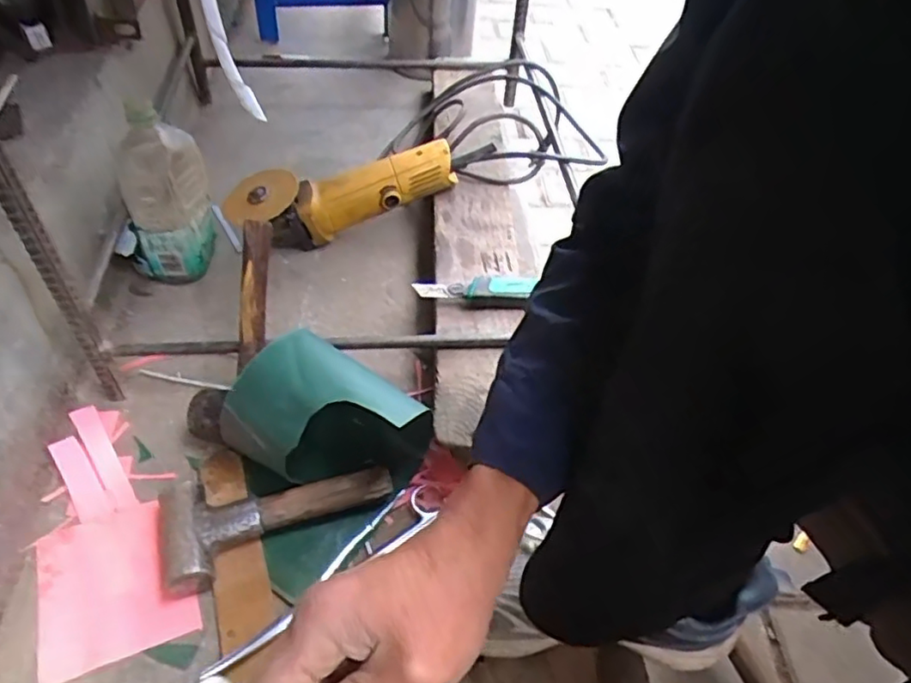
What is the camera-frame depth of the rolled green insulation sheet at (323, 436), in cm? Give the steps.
Opposite edges: (432, 411), (272, 585)
Real size across the view ≈ 20.7 cm
Apparent size = √((432 − 272)² + (585 − 411)²) = 236 px
Focal length ≈ 630 px
Distance from the camera = focal length × real size / apparent size = 630 × 20.7 / 236 = 55.3 cm
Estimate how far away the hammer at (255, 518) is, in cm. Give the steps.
Opposite edges: (159, 506), (393, 490)
Real size across the view ≈ 20.4 cm
Apparent size = √((393 − 159)² + (506 − 490)²) = 235 px
Distance from the camera = focal length × real size / apparent size = 630 × 20.4 / 235 = 54.7 cm
